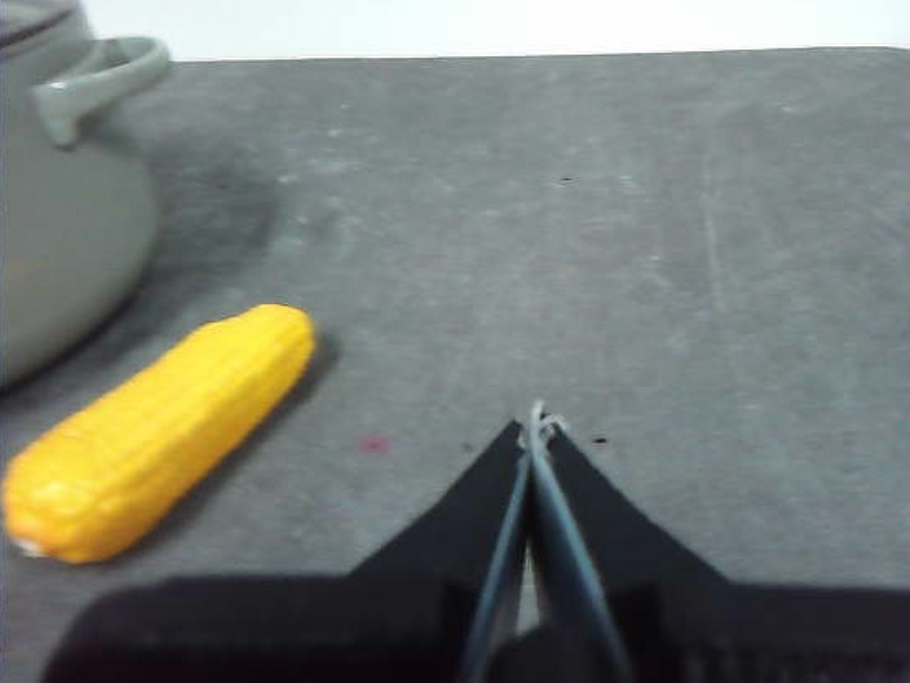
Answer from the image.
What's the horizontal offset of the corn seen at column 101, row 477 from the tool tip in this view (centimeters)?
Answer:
13.8 cm left
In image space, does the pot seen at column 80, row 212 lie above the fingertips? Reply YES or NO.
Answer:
YES
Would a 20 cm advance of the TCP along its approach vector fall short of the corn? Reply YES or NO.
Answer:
NO
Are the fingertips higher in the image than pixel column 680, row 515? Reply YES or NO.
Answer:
YES
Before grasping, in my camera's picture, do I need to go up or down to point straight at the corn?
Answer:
Down
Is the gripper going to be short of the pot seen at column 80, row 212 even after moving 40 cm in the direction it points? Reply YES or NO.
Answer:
NO
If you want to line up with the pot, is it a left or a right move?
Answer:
Left
